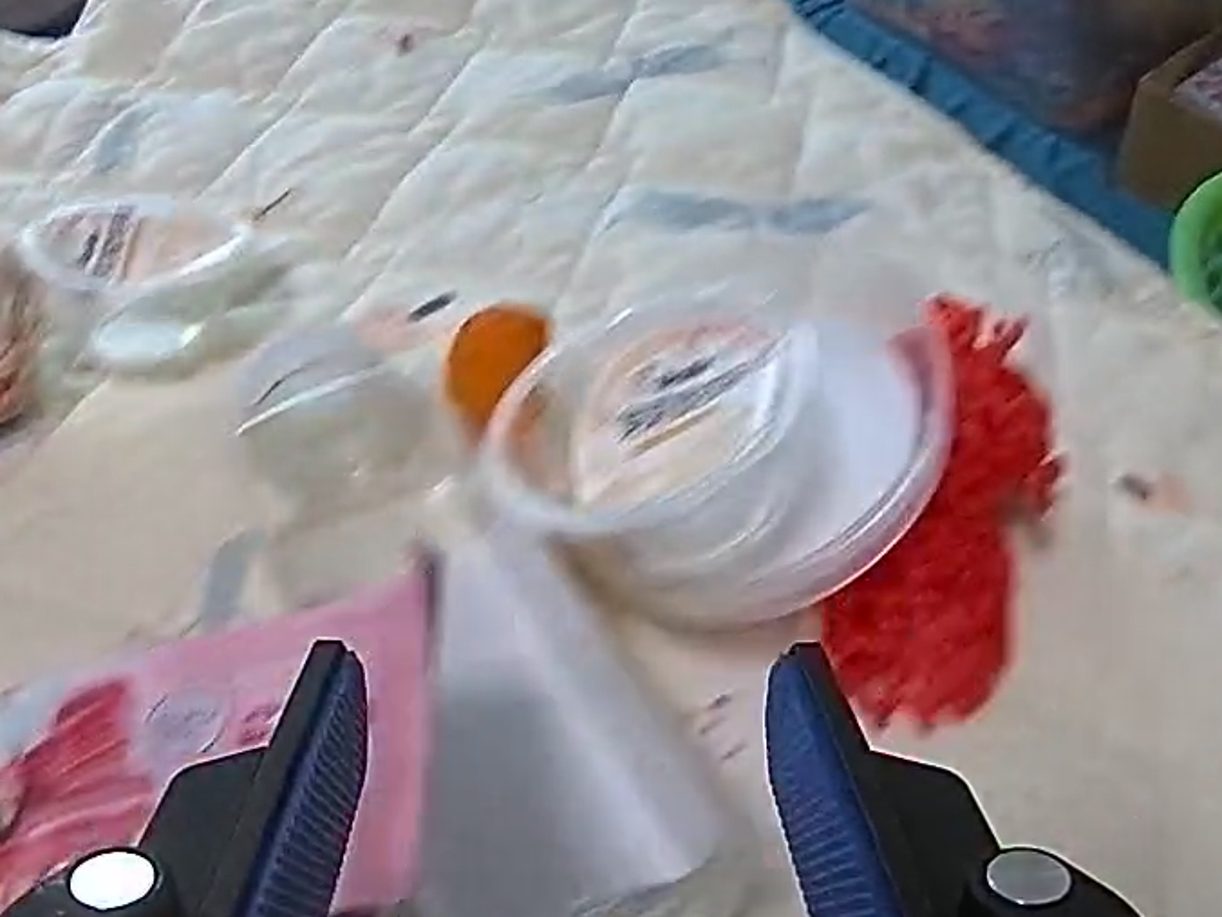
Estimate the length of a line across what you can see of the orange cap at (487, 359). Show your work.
Actual span ≈ 3.0 cm
Edge pixels: (451, 409), (528, 304)
Span in pixels = √((528 − 451)² + (409 − 304)²) = 130 px
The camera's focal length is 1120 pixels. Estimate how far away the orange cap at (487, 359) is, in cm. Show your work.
Depth = focal length × actual span / span in pixels = 1120 × 3.0 / 130 = 25.8 cm
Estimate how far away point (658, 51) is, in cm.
45.3
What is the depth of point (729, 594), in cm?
22.1
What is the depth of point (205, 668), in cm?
19.0
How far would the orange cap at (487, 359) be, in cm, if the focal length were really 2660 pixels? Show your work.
Depth = focal length × actual span / span in pixels = 2660 × 3.0 / 130 = 61.4 cm
